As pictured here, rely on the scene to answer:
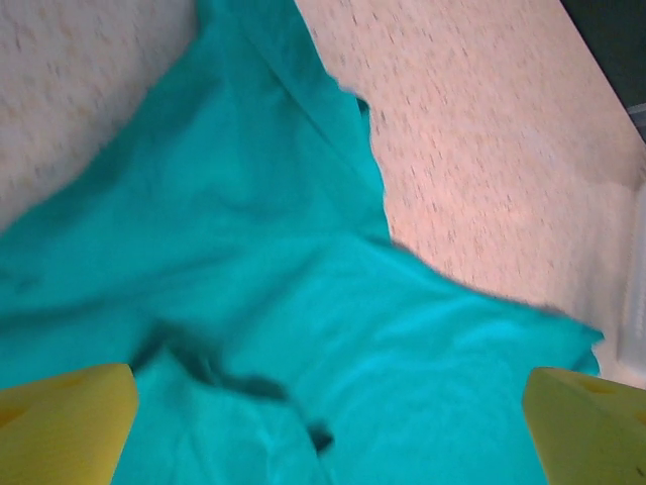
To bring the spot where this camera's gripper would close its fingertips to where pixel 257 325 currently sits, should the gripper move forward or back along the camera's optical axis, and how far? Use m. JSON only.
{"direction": "forward", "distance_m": 0.107}

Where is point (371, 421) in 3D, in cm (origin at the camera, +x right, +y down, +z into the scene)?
(3.1, 11.4, 24.8)

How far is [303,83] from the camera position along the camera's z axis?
21.3 centimetres

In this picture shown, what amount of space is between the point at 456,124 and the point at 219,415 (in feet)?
0.875

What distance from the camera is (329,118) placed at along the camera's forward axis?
8.85 inches

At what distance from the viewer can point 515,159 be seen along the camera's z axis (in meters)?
0.368

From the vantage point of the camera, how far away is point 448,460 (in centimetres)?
29.4

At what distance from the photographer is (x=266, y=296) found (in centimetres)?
20.4

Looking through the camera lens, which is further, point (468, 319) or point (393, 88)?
point (468, 319)

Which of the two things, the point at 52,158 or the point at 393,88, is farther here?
the point at 393,88

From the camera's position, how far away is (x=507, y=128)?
360 millimetres

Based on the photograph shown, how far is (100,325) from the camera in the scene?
0.157 metres

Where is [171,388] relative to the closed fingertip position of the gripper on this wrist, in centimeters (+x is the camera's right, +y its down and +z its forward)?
(-6.8, 3.0, 7.8)

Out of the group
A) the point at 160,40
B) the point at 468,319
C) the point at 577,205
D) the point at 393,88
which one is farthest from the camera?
the point at 577,205

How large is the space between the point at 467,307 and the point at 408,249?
8.2cm

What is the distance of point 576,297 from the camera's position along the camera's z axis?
0.452m

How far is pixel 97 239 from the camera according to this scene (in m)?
0.157

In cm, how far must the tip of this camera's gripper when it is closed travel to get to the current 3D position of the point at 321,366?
13.6

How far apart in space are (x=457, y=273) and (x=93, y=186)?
25.6 centimetres

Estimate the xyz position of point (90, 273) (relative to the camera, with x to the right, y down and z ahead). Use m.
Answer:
(-0.093, 0.012, 0.155)

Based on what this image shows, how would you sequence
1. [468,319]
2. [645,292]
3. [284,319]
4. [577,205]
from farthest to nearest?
[645,292] → [577,205] → [468,319] → [284,319]

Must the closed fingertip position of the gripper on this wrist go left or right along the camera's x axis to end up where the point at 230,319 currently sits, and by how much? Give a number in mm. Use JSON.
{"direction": "left", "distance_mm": 46}

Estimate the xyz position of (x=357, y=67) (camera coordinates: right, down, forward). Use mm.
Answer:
(22, -111, 248)

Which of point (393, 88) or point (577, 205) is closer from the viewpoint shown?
point (393, 88)

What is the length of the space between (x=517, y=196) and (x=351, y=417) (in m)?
0.259

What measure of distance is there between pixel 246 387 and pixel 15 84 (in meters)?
0.160
